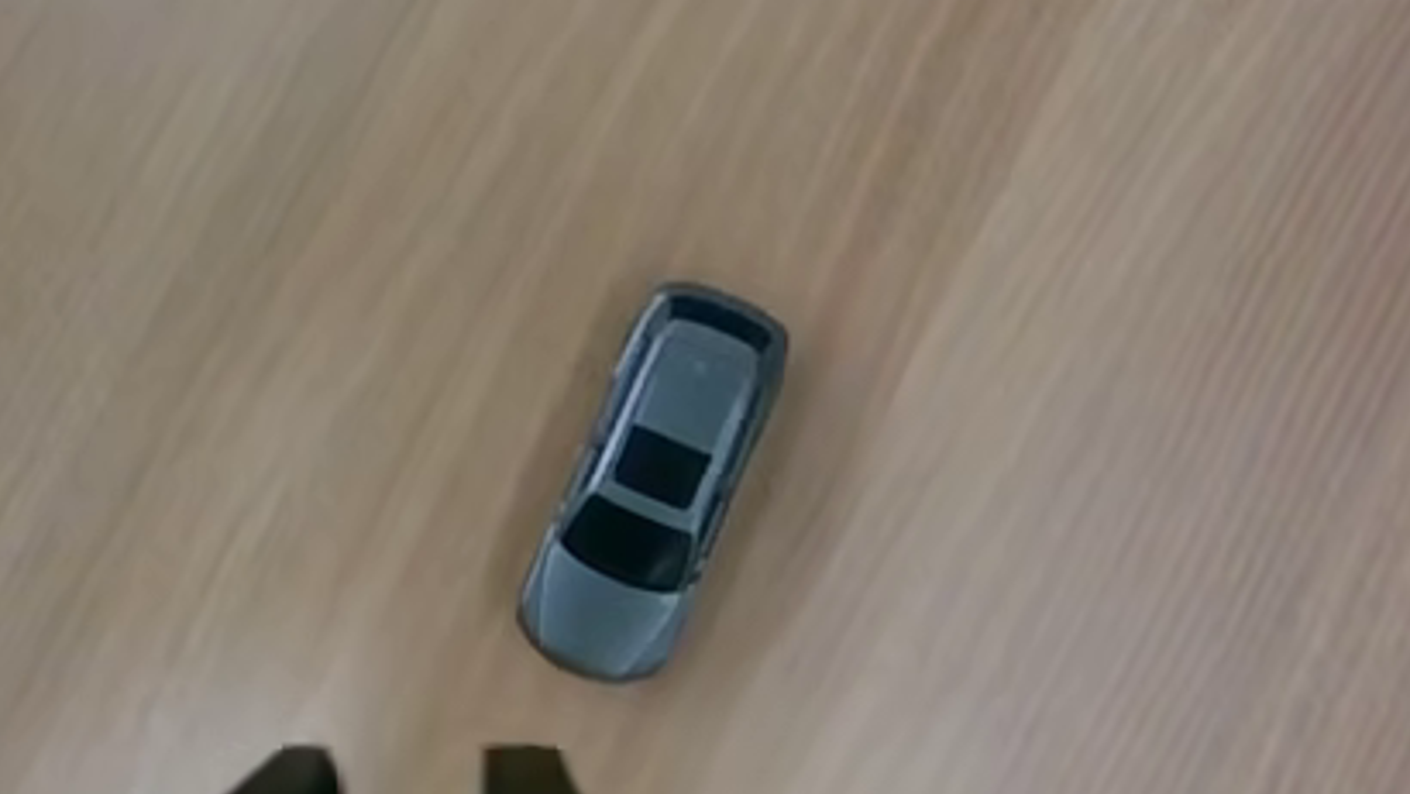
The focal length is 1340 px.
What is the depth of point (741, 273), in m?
0.245
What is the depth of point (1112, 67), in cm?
25.0
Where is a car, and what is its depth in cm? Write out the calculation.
Location: (620, 555)
Edge pixels: (576, 672), (727, 296)
Size in the image = sqrt((727 - 576)^2 + (672 - 296)^2) = 405 px
Actual size: about 6.9 cm
Distance = focal length * actual size / size in the image = 1340 * 6.9 / 405 = 22.8 cm
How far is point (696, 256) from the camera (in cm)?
24.5
